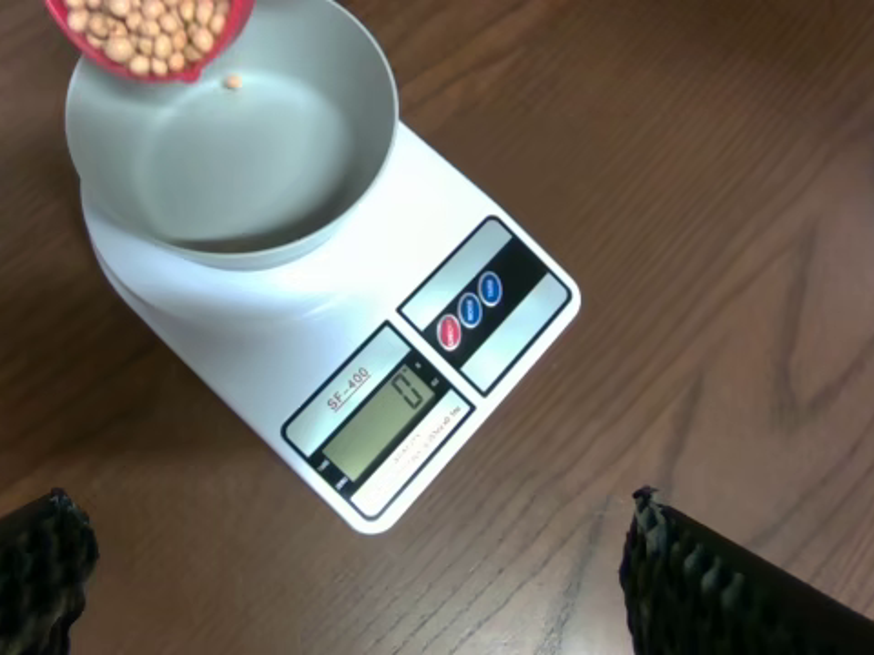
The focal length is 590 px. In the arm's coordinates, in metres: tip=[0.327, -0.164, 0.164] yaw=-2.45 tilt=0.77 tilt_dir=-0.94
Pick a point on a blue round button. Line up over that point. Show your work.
Blue round button: pixel (490, 290)
Going straight down, the gripper lands at: (337, 523)
Gap right in the image ≈ 0.067 m
Gap up in the image ≈ 0.103 m
Image right, in the arm's axes = (cos(yaw), sin(yaw)) = (cos(-2.45), sin(-2.45)) = (-0.770, -0.638)
Image up, in the arm's axes = (-sin(yaw), cos(yaw)) = (0.638, -0.770)
Move = gap right · image right + gap up · image up = 0.067 · (-0.770, -0.638) + 0.103 · (0.638, -0.770) = (0.014, -0.122) m
Goal = tip + move = (0.327, -0.164) + (0.014, -0.122) = (0.341, -0.286) m
Distance to move = √(0.014² + (-0.122)²) = 0.123 m
Lined up before moving (within 0.02 m)? 0.123 ≥ 0.02, so no
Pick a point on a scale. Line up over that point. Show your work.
Scale: pixel (365, 346)
Going straight down, the gripper lands at: (337, 523)
Gap right in the image ≈ 0.010 m
Gap up in the image ≈ 0.073 m
Image right, in the arm's axes = (cos(yaw), sin(yaw)) = (cos(-2.45), sin(-2.45)) = (-0.770, -0.638)
Image up, in the arm's axes = (-sin(yaw), cos(yaw)) = (0.638, -0.770)
Move = gap right · image right + gap up · image up = 0.010 · (-0.770, -0.638) + 0.073 · (0.638, -0.770) = (0.039, -0.063) m
Goal = tip + move = (0.327, -0.164) + (0.039, -0.063) = (0.366, -0.227) m
Distance to move = √(0.039² + (-0.063)²) = 0.074 m
Lined up before moving (within 0.02 m)? 0.074 ≥ 0.02, so no
